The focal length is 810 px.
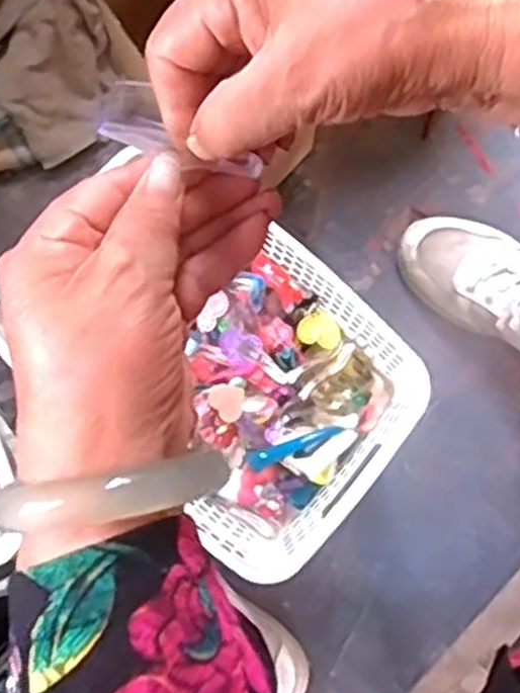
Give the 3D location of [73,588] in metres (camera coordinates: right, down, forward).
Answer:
(-0.051, 0.064, 0.233)

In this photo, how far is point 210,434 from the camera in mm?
631

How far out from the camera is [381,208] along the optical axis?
2.621 feet

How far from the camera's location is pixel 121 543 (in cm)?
23.7

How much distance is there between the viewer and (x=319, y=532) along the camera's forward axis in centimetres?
57.8

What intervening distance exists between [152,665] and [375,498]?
1.756 ft

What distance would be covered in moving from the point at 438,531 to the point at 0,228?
510 millimetres

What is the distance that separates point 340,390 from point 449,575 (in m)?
0.221

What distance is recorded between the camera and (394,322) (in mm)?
777

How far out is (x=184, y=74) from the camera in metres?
0.266

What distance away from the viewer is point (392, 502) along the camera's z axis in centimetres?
75.1

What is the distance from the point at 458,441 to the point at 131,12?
18.80 inches

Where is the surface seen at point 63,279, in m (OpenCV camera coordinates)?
(-0.060, -0.021, 0.247)

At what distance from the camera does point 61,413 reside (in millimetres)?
239

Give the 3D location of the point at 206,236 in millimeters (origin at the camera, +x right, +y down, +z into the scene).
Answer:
(-20, -42, 298)

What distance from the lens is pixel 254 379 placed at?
63.6cm

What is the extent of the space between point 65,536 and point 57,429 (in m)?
0.030

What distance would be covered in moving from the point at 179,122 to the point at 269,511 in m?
0.426
